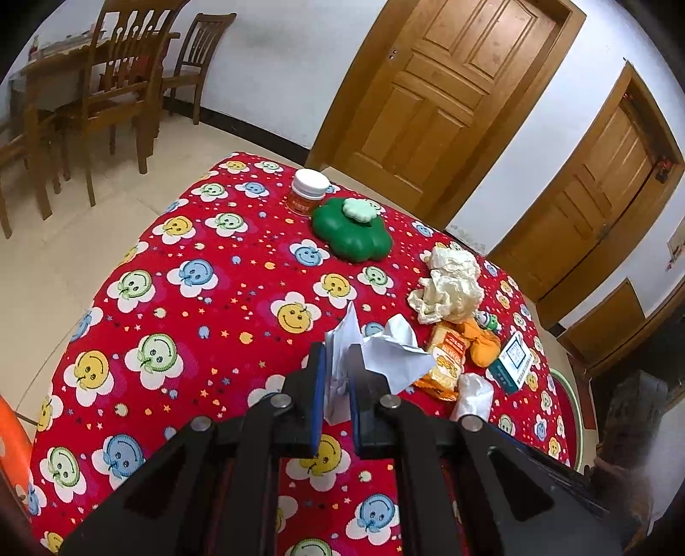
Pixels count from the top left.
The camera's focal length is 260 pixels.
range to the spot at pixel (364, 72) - 116 cm
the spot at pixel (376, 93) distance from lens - 134 cm
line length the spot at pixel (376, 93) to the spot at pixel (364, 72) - 19 cm
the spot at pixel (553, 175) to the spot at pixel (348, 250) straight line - 160 cm
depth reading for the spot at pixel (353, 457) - 15 cm
